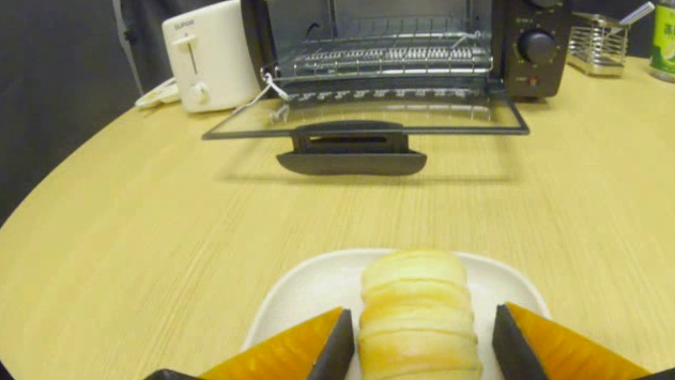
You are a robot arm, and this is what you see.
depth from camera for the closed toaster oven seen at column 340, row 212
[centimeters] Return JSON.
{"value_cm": null}
Taking depth into account, what's the distance between the spot at pixel column 417, row 367 and the spot at pixel column 151, row 264 in centimeters? Return JSON.
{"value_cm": 21}
Can you see a white plate? Return JSON.
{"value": true}
Find the white toaster. Give the pixel, then the depth in centimeters. Return JSON.
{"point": [208, 56], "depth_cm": 39}
Is it more than 13 cm from the camera to the green bottle seen at column 671, row 32? Return JSON.
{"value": true}
depth from camera for the black toaster oven seen at column 407, row 25
[centimeters] Return JSON.
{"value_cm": 49}
